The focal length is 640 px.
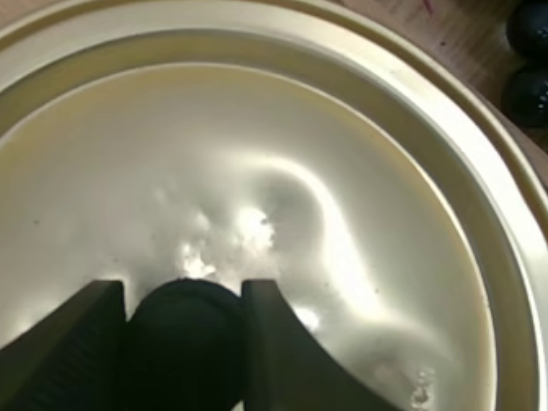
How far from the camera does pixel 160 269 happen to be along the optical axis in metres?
0.139

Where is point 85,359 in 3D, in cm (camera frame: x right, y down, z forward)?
(-3.0, 2.4, 10.1)

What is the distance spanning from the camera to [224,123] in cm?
14.5

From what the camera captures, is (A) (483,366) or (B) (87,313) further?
(A) (483,366)

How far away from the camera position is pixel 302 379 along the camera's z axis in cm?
8.3

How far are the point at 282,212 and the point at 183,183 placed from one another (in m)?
0.023

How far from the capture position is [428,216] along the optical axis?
14.6 centimetres

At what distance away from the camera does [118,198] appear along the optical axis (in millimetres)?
141

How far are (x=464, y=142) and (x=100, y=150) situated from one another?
83 millimetres

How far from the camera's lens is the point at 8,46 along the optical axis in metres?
0.144

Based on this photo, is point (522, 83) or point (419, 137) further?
point (522, 83)

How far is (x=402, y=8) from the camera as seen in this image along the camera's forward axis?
21.7cm

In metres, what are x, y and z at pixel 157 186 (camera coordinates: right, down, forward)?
(-0.026, -0.004, 0.140)

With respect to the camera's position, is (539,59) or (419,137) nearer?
(419,137)

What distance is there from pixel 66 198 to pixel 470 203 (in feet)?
0.301

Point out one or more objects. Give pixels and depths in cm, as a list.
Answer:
- black knob [183, 387]: 11.8 cm

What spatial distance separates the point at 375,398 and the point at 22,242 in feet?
0.308

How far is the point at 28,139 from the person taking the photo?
0.475 ft
